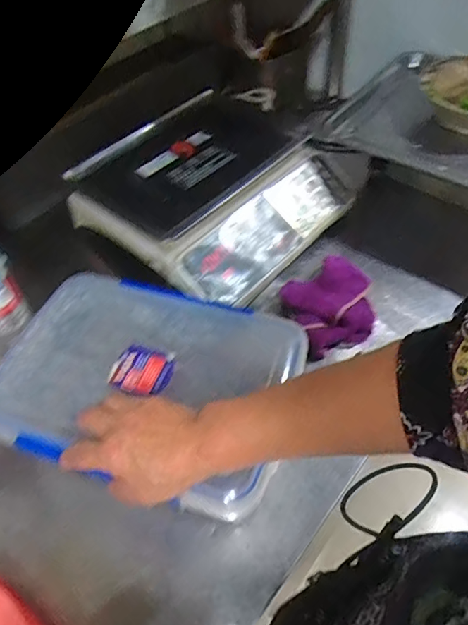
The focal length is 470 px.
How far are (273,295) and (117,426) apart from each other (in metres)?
0.35

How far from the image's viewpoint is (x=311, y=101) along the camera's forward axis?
3.370 ft

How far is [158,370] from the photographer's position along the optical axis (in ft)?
1.62

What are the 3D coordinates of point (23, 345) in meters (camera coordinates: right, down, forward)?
(-0.232, 0.036, 0.523)

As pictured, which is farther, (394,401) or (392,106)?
(392,106)

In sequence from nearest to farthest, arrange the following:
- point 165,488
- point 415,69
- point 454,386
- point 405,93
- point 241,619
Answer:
point 454,386
point 165,488
point 241,619
point 405,93
point 415,69

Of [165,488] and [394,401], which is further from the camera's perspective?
[165,488]

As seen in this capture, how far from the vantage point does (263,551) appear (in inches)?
19.36

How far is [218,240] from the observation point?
2.203ft

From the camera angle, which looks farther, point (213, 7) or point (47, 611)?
point (213, 7)

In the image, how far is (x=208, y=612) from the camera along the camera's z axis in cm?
46.0

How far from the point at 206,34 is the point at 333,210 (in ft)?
1.53

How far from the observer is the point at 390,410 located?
30.3 cm

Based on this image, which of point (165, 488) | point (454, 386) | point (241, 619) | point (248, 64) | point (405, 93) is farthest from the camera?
point (248, 64)

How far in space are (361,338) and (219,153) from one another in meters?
0.36

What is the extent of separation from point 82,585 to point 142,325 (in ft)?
0.89

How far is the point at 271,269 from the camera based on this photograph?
690 millimetres

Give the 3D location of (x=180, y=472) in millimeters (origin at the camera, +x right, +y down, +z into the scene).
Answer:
(-41, 122, 362)

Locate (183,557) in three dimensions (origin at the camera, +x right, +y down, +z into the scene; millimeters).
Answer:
(-53, 255, 493)

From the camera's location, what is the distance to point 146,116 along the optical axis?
0.93 metres

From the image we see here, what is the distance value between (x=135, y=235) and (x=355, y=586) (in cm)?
48.8

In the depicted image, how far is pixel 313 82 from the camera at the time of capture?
3.334ft

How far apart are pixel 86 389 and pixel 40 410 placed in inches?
1.94
